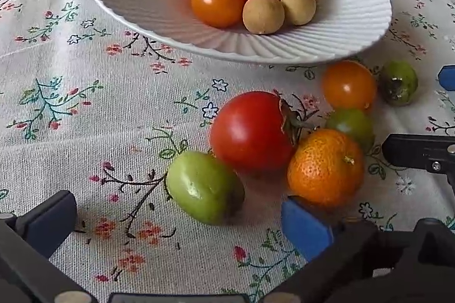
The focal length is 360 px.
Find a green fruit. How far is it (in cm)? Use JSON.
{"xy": [205, 186], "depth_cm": 11.6}
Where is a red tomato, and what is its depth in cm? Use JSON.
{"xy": [254, 130], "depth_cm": 12.2}
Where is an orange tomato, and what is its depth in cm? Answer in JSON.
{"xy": [348, 84], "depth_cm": 15.0}
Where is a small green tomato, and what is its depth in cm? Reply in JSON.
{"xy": [351, 123], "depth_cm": 13.6}
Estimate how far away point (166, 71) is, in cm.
17.8
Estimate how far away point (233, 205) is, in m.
0.117
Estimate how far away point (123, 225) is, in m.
0.125
